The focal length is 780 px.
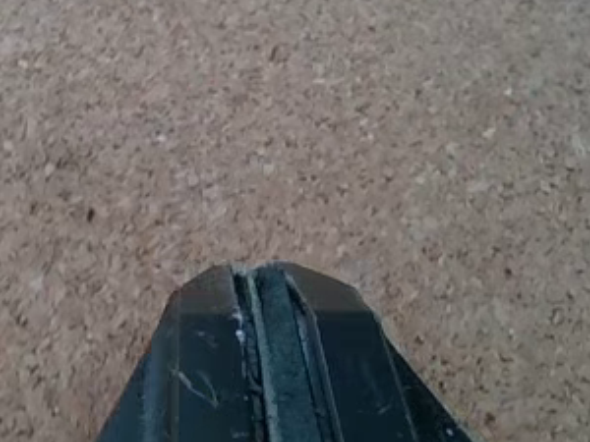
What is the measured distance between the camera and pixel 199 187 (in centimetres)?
12.8

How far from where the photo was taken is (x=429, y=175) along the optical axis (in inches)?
5.48

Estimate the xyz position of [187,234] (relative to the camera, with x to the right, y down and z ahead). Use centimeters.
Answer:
(-1.7, 0.2, 12.2)

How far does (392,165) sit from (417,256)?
1.9cm

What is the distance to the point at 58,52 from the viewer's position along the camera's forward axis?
14.0 cm

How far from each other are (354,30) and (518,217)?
5.0 centimetres

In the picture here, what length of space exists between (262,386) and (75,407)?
4.3cm

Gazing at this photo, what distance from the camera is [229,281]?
0.092 m

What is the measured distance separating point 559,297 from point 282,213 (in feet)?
0.150

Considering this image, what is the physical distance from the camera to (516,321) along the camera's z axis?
12.5cm

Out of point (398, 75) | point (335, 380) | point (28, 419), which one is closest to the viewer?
point (335, 380)

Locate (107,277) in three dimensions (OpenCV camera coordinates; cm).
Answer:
(-2.8, 0.9, 11.5)

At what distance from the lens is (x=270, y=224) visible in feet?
0.415

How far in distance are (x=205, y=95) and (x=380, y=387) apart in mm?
83

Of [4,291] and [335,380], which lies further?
[4,291]

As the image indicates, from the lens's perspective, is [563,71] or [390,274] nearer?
[390,274]

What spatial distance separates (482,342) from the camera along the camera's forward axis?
0.122 metres

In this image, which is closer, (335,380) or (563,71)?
(335,380)

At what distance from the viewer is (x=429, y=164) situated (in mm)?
141

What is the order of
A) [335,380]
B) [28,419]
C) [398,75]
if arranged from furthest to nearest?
1. [398,75]
2. [28,419]
3. [335,380]

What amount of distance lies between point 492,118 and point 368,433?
97 mm

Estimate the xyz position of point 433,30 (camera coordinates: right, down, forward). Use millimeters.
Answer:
(27, -38, 161)

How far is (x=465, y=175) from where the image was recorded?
0.141 metres
